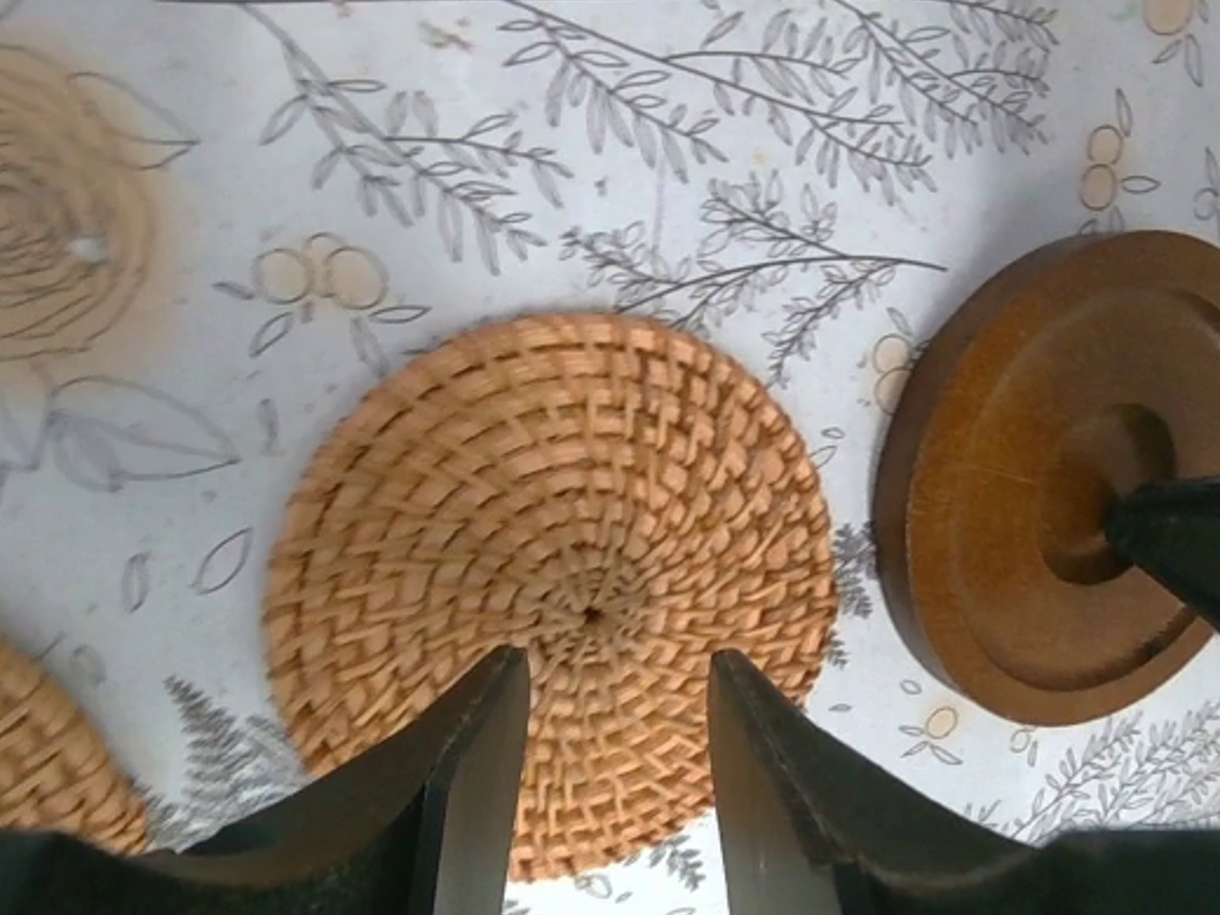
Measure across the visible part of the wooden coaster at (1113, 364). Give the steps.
Actual size ~ 10.5 cm
Edge pixels: (971, 698), (1183, 238)
Size in pixels = sqrt((1183 - 971)**2 + (698 - 238)**2) = 507 px
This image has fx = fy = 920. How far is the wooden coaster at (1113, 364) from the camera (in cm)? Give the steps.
Distance from the camera = focal length * actual size / size in pixels = 920 * 10.5 / 507 = 19.1 cm
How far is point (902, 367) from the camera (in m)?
0.18
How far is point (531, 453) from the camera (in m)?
0.15
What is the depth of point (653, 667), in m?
0.17
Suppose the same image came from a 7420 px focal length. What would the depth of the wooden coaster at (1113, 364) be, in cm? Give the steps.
Distance from the camera = focal length * actual size / size in pixels = 7420 * 10.5 / 507 = 153.7 cm
